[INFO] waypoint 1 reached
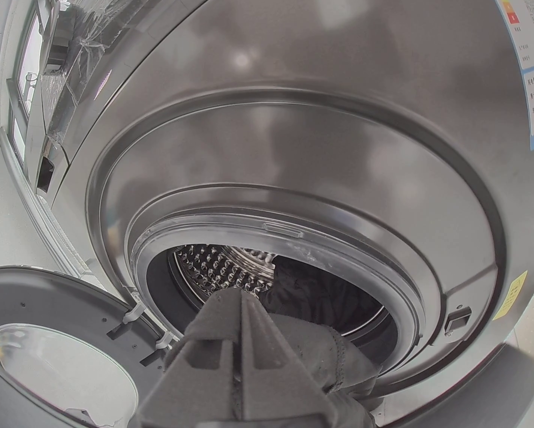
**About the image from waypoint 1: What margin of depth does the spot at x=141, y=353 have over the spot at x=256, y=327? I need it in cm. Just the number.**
16.8

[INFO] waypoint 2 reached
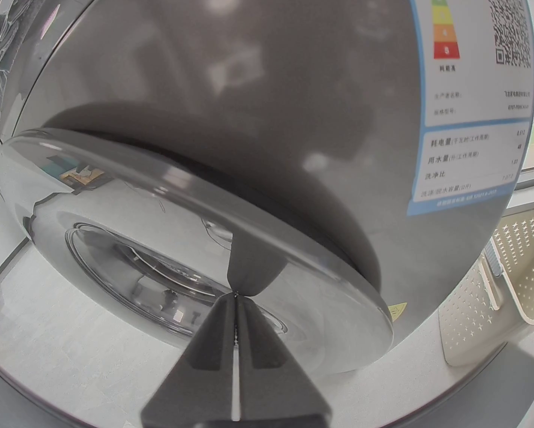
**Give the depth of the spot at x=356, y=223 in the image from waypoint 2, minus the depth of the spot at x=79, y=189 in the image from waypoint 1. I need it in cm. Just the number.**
-6.8

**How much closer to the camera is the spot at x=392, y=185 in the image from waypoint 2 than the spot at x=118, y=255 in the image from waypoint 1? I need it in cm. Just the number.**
13.7

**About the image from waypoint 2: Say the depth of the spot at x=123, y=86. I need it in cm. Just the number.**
4.8

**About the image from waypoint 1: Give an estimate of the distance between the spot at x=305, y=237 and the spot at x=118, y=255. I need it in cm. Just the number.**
23.3

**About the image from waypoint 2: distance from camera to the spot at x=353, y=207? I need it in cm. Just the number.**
7.5

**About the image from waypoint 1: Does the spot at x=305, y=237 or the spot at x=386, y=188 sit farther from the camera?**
spot at x=305, y=237

